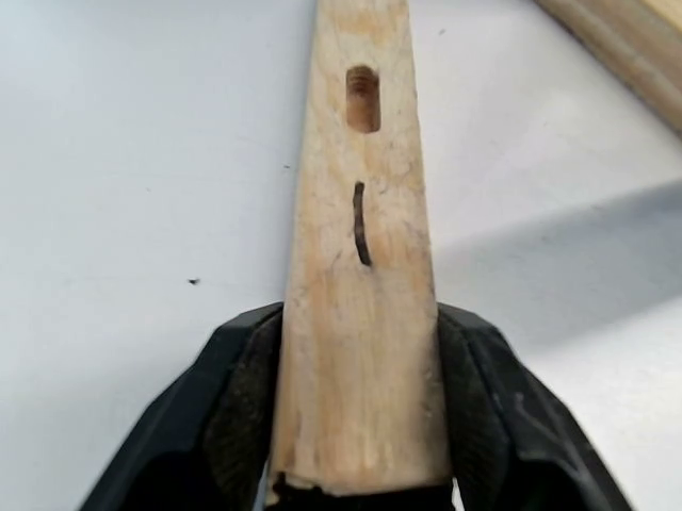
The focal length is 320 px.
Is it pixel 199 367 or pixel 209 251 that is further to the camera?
pixel 209 251

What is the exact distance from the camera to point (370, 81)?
4.70 inches

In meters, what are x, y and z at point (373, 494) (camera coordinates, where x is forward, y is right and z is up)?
(0.068, 0.005, -0.045)

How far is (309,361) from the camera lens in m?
0.078

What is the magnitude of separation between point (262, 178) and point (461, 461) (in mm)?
112

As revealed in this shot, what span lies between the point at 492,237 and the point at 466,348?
2.50 inches

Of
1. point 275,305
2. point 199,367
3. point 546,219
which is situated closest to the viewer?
point 199,367

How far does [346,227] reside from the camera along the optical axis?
0.093 metres

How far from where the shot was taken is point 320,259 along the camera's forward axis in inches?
3.48

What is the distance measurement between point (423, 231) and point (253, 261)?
0.193 feet

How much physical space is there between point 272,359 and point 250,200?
68 millimetres

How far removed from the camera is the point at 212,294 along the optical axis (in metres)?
0.107

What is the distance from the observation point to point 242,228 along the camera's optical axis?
0.381ft

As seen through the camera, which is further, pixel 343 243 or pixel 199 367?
pixel 343 243

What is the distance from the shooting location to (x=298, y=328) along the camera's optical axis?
8.1 cm

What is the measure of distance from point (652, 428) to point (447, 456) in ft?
0.240

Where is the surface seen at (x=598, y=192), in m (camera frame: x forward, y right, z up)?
(0.129, 0.099, 0.035)

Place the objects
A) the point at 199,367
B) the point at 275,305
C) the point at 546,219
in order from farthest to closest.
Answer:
the point at 546,219
the point at 275,305
the point at 199,367

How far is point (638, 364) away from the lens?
0.338 ft

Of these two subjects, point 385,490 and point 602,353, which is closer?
point 385,490

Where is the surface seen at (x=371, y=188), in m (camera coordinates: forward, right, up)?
(0.098, 0.006, 0.028)

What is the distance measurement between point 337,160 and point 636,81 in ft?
0.517

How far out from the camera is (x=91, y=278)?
107 millimetres
